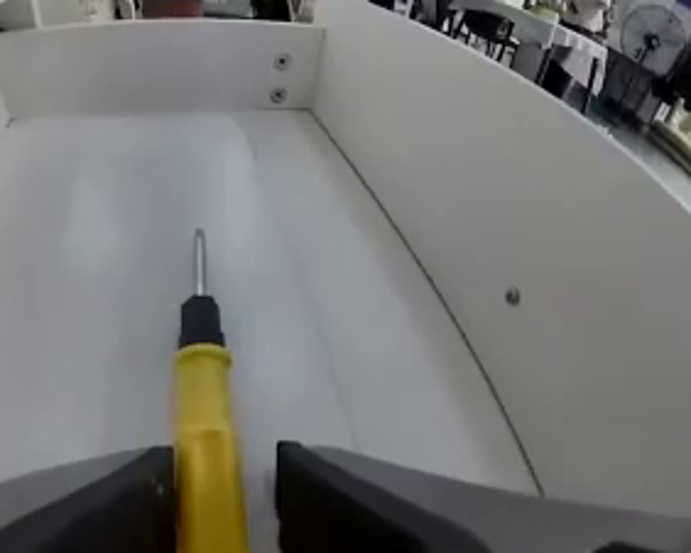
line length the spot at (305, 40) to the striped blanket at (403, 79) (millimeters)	Striped blanket not visible.
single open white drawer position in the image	(505, 309)
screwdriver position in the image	(211, 505)
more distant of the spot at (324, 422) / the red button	No red button in this image.
